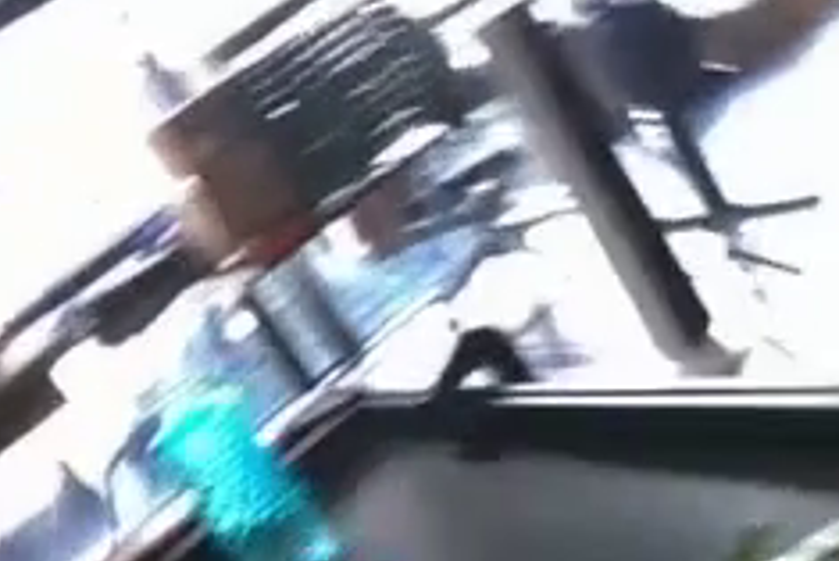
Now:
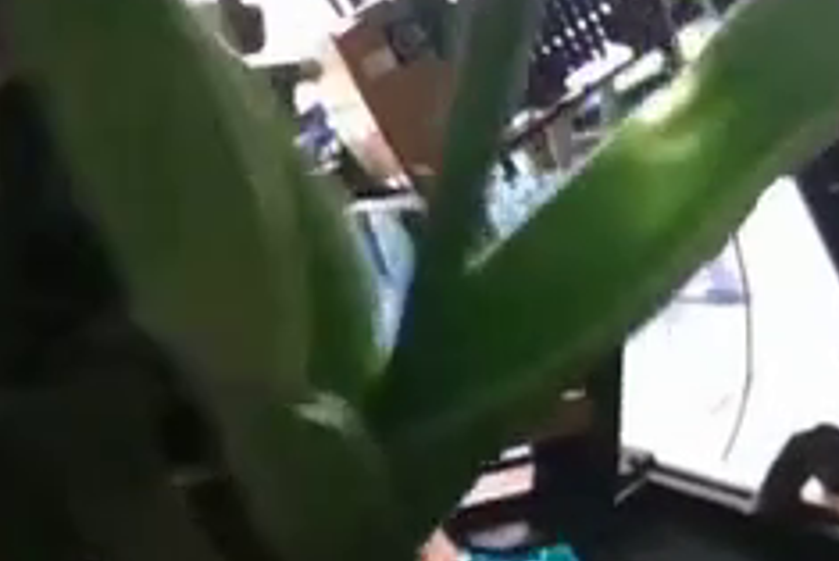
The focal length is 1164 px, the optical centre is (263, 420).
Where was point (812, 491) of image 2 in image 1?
[474, 380]
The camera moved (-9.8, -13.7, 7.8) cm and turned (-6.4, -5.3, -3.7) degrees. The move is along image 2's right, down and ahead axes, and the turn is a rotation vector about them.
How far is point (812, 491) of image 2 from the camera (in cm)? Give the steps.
In image 1: (474, 380)
Lens distortion: small
Corrected for the turn = (474, 380) rotated by (6.4, 5.3, 3.7) degrees = (597, 264)
Parallax in y = 264 − 491 = -227 px
Pixels from centre = 264 − 420 = -156 px
Depth = (focal length × move down − pixels from centre × move ahead) / parallax = (1164 × (-13.7) − (-156) × 7.8) / (-227) = (-15946.8 − (-1216.8)) / (-227) = -14730 / (-227) = 64.9 cm
